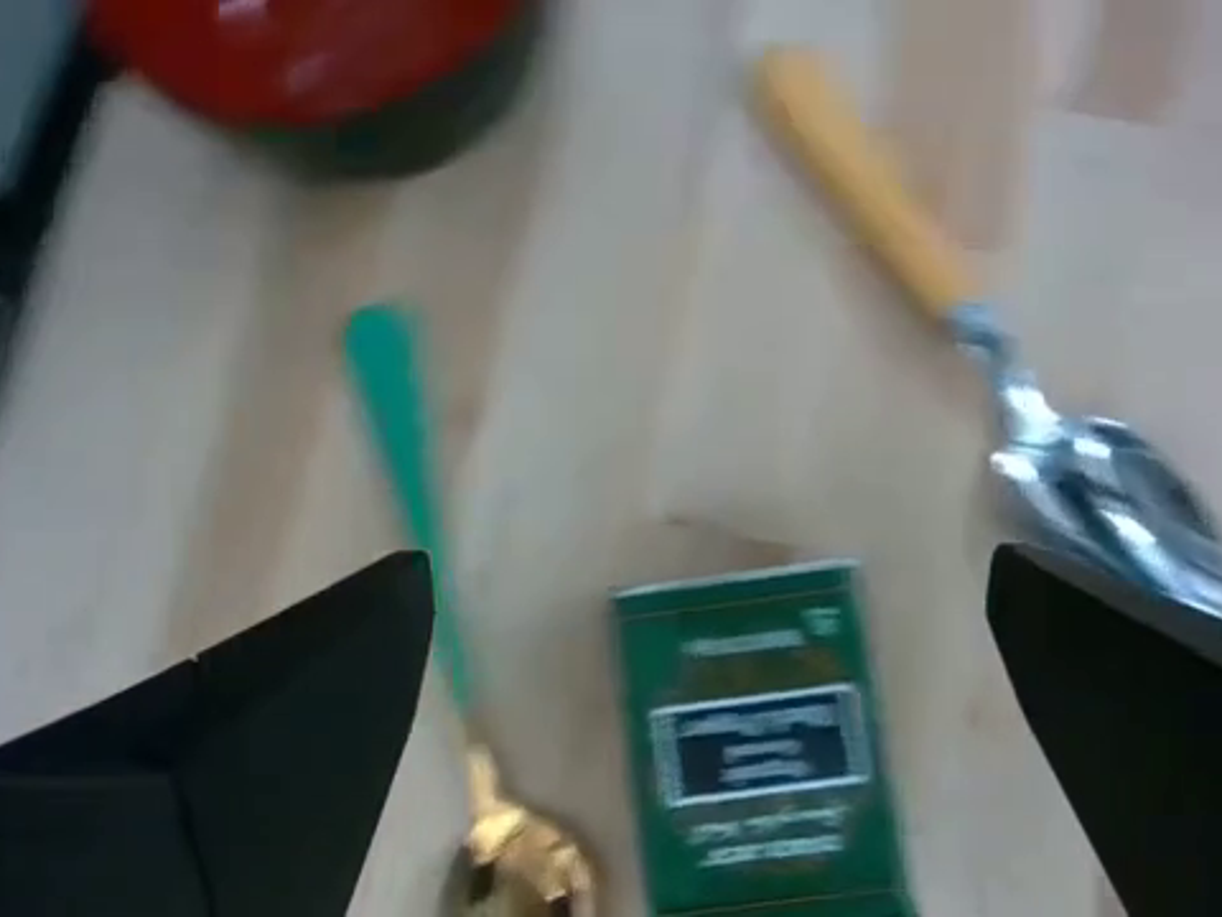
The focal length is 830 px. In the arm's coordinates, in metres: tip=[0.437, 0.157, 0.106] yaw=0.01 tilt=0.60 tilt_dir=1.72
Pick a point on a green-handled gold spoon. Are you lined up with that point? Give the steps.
Green-handled gold spoon: at (523, 874)
Where the gripper would land if lowered vertically: (733, 620)
Offset right in the image ~ -0.050 m
Offset up in the image ~ -0.058 m
Image right, in the arm's axes = (cos(yaw), sin(yaw)) = (cos(0.01), sin(0.01)) = (1.000, 0.010)
Image up, in the arm's axes = (-sin(yaw), cos(yaw)) = (-0.010, 1.000)
Move = offset right * image right + offset up * image up = -0.050 * (1.000, 0.010) + (-0.058) * (-0.010, 1.000) = (-0.049, -0.059) m
New position = tip + move = (0.437, 0.157) + (-0.049, -0.059) = (0.388, 0.098) m
Distance to move = sqrt((-0.049)**2 + (-0.059)**2) = 0.077 m
Lined up (within 0.02 m)? 0.077 >= 0.02, so no
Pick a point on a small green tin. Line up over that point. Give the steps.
Small green tin: at (754, 739)
Where the gripper would land if lowered vertically: (733, 620)
Offset right in the image ~ 0.004 m
Offset up in the image ~ -0.026 m
Image right, in the arm's axes = (cos(yaw), sin(yaw)) = (cos(0.01), sin(0.01)) = (1.000, 0.010)
Image up, in the arm's axes = (-sin(yaw), cos(yaw)) = (-0.010, 1.000)
Move = offset right * image right + offset up * image up = 0.004 * (1.000, 0.010) + (-0.026) * (-0.010, 1.000) = (0.004, -0.026) m
New position = tip + move = (0.437, 0.157) + (0.004, -0.026) = (0.441, 0.131) m
Distance to move = sqrt(0.004**2 + (-0.026)**2) = 0.026 m
Already lined up (within 0.02 m)? 0.026 >= 0.02, so no
